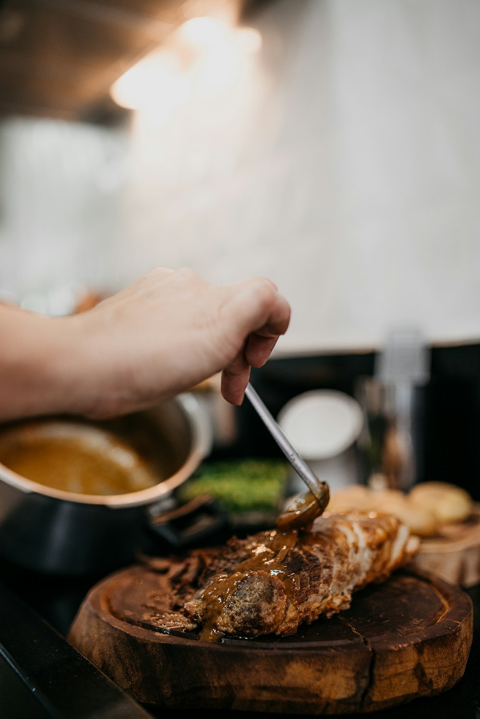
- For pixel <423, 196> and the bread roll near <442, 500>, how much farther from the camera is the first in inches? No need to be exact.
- 9 inches.
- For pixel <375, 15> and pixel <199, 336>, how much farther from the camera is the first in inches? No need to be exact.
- 25 inches.
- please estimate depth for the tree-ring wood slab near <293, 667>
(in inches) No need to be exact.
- Estimated at 23 inches.
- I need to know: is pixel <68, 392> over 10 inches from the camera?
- Yes
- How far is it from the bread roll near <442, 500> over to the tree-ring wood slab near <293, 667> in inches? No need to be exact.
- My estimate is 15 inches.
